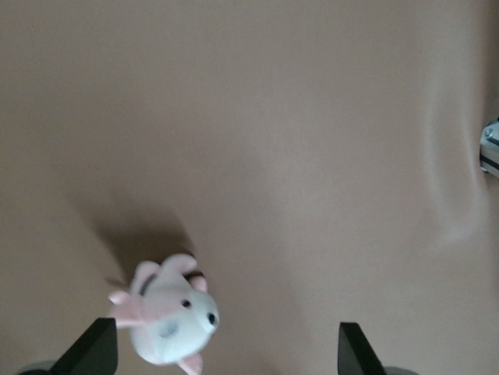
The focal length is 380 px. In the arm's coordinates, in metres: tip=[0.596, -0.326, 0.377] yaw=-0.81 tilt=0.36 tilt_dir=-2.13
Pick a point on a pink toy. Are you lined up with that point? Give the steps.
Pink toy: at (169, 312)
Where the gripper would land: (216, 131)
Error right in the picture: about -0.068 m
Error up in the picture: about -0.183 m
Picture right, in the arm's axes = (cos(yaw), sin(yaw)) = (cos(-0.81), sin(-0.81)) = (0.689, -0.724)
Picture up, in the arm's axes = (-sin(yaw), cos(yaw)) = (0.724, 0.689)
Move = error right * picture right + error up * picture up = -0.068 * (0.689, -0.724) + (-0.183) * (0.724, 0.689) = (-0.179, -0.077) m
Target = tip + move = (0.596, -0.326) + (-0.179, -0.077) = (0.417, -0.403) m
Length of the move = sqrt((-0.179)^2 + (-0.077)^2) = 0.195 m
Lined up (within 0.02 m)? 0.195 >= 0.02, so no
